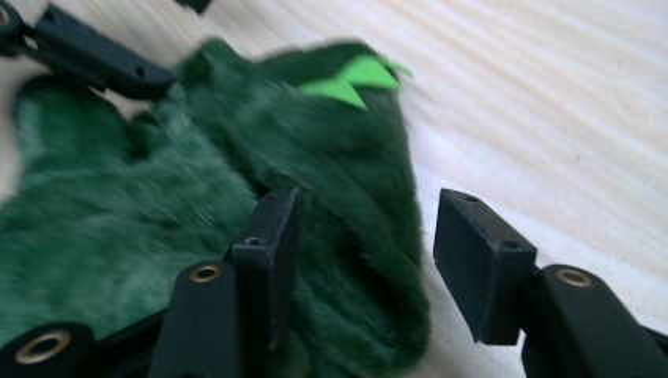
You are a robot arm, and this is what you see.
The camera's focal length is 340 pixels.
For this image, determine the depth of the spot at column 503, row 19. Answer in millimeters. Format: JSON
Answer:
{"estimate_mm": 165}
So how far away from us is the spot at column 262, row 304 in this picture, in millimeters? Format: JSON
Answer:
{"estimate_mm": 67}
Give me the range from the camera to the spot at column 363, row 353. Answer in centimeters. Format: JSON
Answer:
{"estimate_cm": 8.5}
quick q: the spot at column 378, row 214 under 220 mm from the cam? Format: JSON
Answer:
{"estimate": true}
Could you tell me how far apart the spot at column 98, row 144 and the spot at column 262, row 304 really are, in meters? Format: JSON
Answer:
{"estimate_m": 0.086}
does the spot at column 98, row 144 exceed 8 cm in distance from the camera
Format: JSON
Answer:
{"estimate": true}
